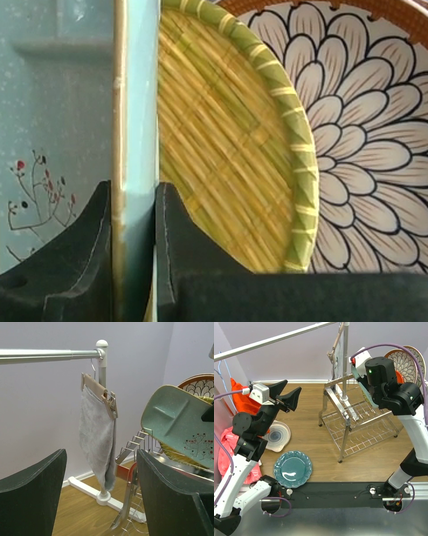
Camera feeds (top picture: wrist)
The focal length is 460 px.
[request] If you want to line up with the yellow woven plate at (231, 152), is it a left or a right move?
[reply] right
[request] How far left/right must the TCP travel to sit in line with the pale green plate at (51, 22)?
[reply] left by 3.6 centimetres
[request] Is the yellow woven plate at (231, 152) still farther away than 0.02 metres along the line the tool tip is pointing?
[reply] yes
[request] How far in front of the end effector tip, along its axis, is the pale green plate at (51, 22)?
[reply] 7.0 centimetres
